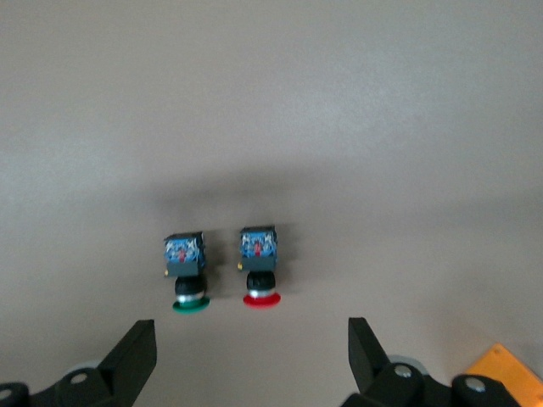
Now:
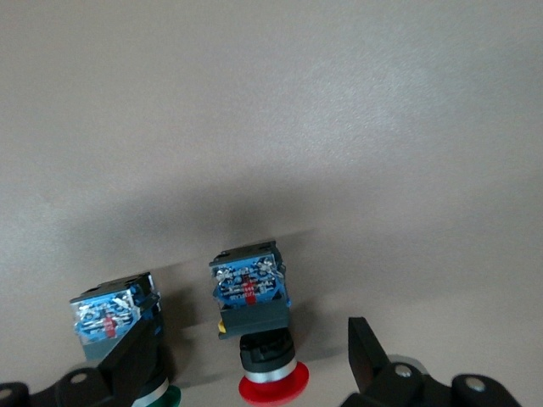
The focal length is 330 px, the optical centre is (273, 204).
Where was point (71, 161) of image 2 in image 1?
[170, 164]
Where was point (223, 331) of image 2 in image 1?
[240, 267]
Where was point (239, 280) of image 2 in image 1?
[253, 243]
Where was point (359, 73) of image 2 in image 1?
[334, 145]
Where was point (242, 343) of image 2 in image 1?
[249, 275]
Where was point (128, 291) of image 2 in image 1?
[194, 238]
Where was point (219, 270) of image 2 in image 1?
[243, 236]
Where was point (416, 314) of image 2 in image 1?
[344, 277]
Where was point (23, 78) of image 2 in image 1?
[152, 115]
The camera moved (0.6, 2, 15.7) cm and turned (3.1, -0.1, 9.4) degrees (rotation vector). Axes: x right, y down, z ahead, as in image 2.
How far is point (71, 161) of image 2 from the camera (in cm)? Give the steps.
Match in image 1: (170, 164)
Lens distortion: small
Corrected for the turn = (170, 164) rotated by (-3.1, 0.1, -9.4) degrees = (167, 199)
Parallax in x = 167 - 71 = 96 px
Pixels from centre = 167 - 273 = -106 px
Depth = (focal length × move right - pixels from centre × move ahead) / parallax = (330 × 0.6 - (-106) × 15.7) / 96 = (198 - (-1664.2)) / 96 = 1862.2 / 96 = 19.4 cm
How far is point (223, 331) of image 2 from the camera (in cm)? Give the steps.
Match in image 1: (240, 267)
Lens distortion: small
Corrected for the turn = (240, 267) rotated by (-3.1, 0.1, -9.4) degrees = (253, 290)
Parallax in y = 290 - 331 = -41 px
Pixels from centre = 290 - 204 = 86 px
Depth = (focal length × move down - pixels from centre × move ahead) / parallax = (330 × 2 - 86 × 15.7) / (-41) = (660 - 1350.2) / (-41) = -690.2 / (-41) = 16.8 cm
